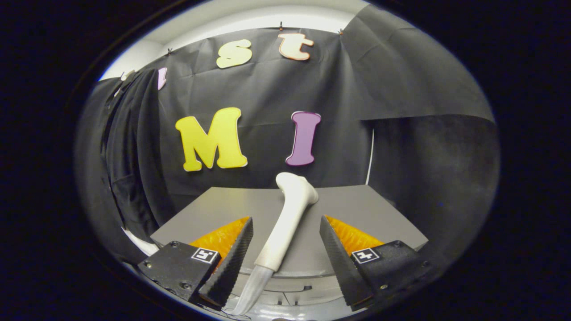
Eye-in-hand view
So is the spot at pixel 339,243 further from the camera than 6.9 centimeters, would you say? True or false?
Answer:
true
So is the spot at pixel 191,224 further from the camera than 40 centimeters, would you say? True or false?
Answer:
false
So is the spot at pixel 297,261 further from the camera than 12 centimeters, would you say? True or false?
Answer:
true
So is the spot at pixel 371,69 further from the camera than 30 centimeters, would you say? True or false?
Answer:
true
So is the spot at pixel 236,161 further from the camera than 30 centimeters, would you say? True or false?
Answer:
true
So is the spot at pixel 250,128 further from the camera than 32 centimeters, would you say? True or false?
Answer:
true
